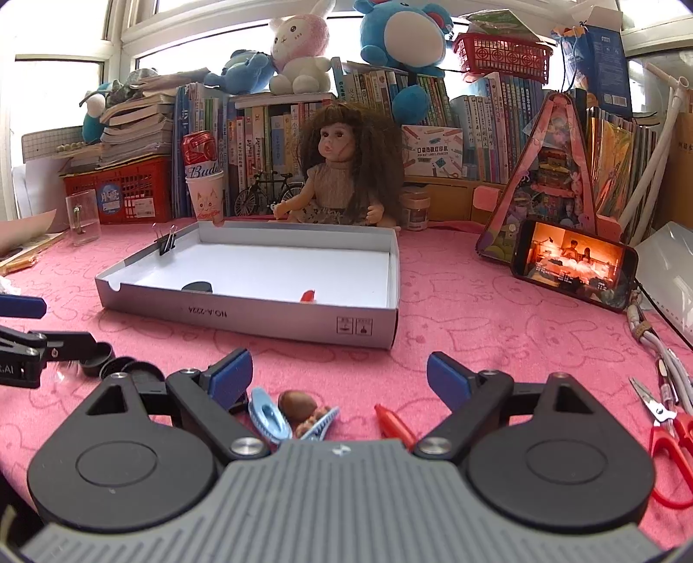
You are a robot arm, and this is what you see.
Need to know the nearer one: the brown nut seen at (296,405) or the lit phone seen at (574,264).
the brown nut
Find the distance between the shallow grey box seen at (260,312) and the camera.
approx. 24.5 centimetres
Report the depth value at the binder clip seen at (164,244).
approx. 38.6 centimetres
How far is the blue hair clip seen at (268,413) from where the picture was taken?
approx. 17.0 centimetres
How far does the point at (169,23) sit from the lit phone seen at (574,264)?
approx. 114.7 centimetres
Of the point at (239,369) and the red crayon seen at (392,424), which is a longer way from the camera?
the red crayon seen at (392,424)
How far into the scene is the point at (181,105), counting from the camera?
approx. 56.0 centimetres
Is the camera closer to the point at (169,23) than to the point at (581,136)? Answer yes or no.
no
